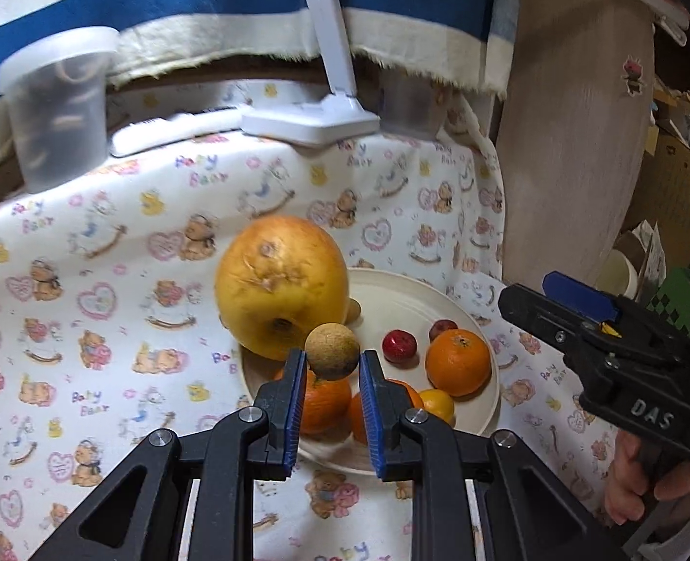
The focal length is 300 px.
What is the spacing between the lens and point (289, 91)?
0.928ft

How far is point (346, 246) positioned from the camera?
0.288 m

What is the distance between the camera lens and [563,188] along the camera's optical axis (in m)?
0.277

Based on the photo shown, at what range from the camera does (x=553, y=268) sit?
31.8cm

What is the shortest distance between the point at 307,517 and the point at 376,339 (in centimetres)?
15.2

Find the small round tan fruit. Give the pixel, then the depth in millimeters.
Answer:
[332,350], 117 millimeters

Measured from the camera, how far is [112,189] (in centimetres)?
14.5

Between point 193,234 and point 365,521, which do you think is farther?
point 193,234

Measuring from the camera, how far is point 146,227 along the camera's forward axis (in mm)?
171

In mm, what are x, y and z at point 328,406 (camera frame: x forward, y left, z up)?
(160, 9, -72)

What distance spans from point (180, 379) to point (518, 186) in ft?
1.402

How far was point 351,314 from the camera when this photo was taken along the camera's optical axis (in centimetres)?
25.3

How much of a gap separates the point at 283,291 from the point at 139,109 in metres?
0.247

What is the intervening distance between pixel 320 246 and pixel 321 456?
0.402 feet

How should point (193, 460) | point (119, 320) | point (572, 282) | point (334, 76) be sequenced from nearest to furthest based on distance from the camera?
point (193, 460)
point (572, 282)
point (119, 320)
point (334, 76)

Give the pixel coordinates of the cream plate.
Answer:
(428, 297)

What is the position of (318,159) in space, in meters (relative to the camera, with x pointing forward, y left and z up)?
(0.227, 0.021, 0.098)

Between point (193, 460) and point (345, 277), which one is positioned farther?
point (345, 277)

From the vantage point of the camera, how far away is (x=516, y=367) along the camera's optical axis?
25.2 cm
